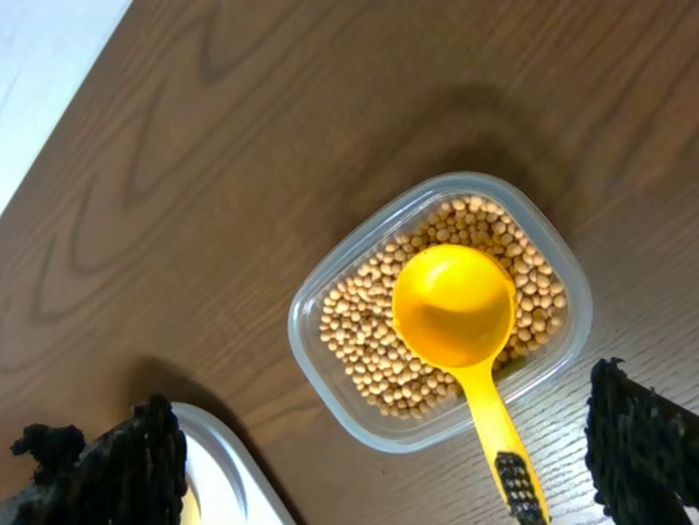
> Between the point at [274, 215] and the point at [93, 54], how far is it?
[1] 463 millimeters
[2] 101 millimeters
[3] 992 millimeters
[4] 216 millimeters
[4]
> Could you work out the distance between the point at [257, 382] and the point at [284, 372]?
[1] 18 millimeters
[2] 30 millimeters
[2]
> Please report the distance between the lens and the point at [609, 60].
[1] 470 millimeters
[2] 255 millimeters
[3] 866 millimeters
[2]
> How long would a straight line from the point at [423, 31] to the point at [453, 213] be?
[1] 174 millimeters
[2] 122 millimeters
[2]
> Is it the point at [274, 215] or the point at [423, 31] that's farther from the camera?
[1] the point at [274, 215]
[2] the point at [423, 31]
[1]
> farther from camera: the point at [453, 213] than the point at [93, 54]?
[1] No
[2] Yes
[1]
